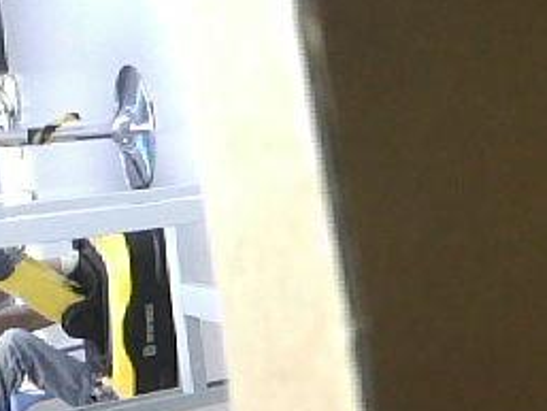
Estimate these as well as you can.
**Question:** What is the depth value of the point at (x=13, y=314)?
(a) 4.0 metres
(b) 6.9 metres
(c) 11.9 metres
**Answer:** a

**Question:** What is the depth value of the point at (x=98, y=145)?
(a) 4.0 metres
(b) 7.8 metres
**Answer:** a

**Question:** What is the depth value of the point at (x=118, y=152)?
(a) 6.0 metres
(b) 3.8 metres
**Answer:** b

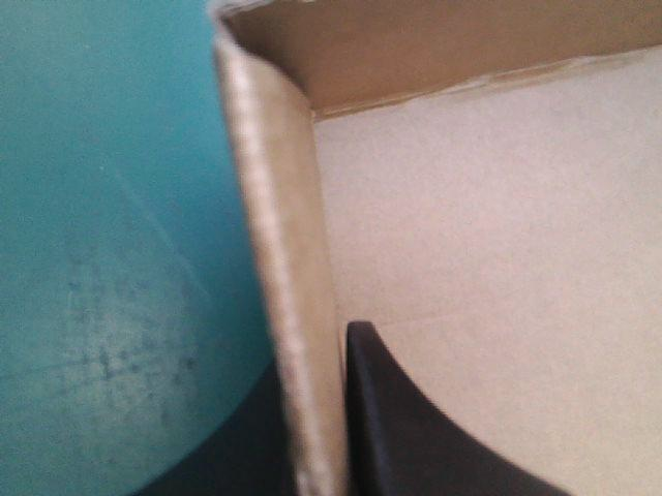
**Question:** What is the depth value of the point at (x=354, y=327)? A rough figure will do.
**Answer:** 0.1 metres

